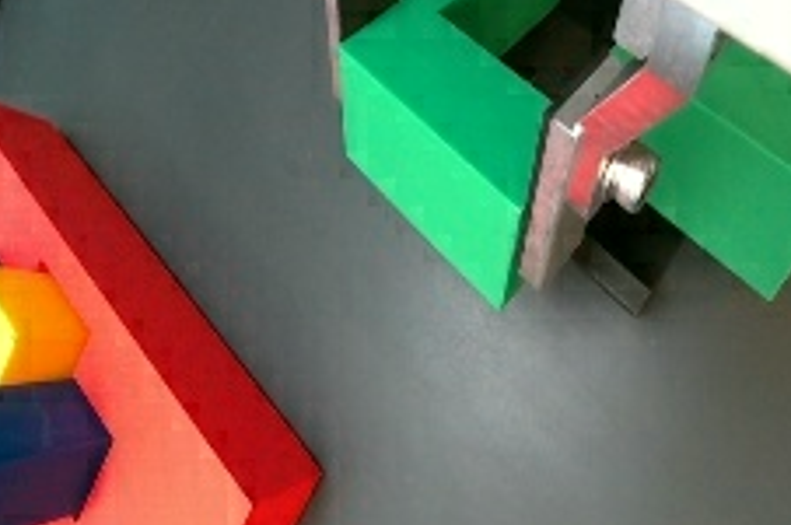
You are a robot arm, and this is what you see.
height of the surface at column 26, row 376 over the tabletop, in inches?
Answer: roughly 2.8 inches
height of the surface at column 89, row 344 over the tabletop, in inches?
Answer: roughly 2.1 inches
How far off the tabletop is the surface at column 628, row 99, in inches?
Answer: roughly 4.3 inches
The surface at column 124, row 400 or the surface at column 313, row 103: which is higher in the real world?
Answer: the surface at column 124, row 400
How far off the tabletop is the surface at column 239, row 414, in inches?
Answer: roughly 1.0 inches
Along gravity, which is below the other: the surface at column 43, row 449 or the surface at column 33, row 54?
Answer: the surface at column 33, row 54
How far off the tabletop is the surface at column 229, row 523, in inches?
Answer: roughly 2.1 inches
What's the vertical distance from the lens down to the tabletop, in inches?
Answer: roughly 8.6 inches
